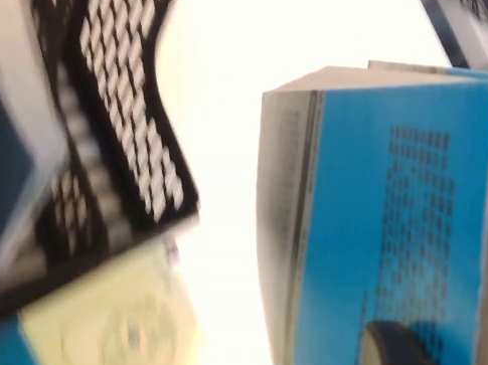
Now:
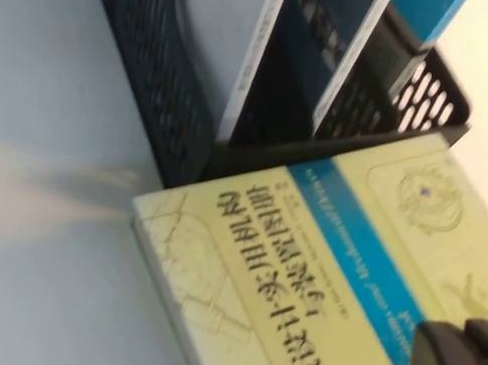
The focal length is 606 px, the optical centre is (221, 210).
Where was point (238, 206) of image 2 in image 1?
out of view
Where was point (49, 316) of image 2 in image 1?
out of view
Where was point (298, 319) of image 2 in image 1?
out of view
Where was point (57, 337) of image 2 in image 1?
out of view
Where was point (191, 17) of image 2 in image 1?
out of view
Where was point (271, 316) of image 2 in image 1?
out of view
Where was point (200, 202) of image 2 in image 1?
out of view
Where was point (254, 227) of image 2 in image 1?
out of view
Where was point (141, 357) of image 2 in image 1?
out of view
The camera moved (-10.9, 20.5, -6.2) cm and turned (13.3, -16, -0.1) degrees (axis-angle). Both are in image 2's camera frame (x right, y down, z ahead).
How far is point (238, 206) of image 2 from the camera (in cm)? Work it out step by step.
Match in image 1: out of view, so can't triangulate
Estimated depth ≈ 38.6 cm
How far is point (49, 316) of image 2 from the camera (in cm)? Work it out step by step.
Match in image 1: out of view, so can't triangulate
Estimated depth ≈ 40.7 cm
